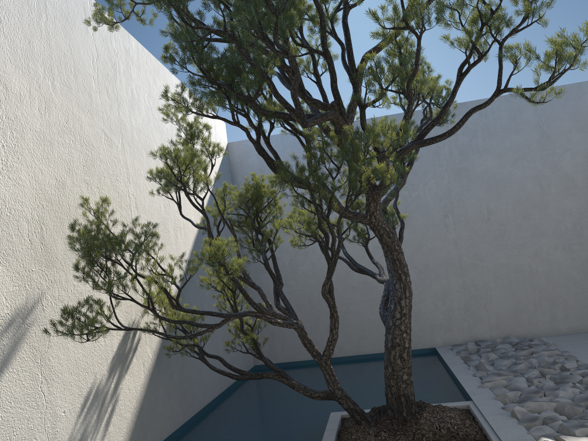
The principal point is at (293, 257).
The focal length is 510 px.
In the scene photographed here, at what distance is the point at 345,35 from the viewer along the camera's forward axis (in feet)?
9.05

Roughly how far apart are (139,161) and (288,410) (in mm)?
2249

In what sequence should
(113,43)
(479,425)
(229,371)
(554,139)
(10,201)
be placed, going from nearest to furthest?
(10,201) → (479,425) → (113,43) → (229,371) → (554,139)

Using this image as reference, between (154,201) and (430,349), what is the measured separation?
11.8ft

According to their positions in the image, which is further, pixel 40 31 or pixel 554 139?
pixel 554 139

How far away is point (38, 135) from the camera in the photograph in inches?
102

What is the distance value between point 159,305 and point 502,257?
4128 mm

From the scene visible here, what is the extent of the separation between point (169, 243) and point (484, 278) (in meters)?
3.60

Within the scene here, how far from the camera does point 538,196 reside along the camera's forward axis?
5.69m

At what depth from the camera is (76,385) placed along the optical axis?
8.64ft

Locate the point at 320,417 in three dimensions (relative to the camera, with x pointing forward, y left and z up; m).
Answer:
(3.78, -0.19, -1.19)

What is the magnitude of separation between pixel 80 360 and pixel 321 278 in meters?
3.68

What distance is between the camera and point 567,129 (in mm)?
5650

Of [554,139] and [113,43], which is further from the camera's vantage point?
[554,139]

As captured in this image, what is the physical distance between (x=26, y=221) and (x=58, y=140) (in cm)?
58

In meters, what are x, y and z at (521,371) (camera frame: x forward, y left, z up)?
(4.15, -1.86, -0.93)

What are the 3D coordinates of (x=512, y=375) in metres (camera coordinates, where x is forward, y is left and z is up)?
(4.07, -1.75, -0.94)

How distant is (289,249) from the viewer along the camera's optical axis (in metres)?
6.13

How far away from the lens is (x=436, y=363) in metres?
5.20

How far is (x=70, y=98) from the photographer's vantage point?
116 inches

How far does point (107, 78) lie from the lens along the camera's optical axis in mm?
3407

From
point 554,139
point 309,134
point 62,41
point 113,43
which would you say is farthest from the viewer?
point 554,139
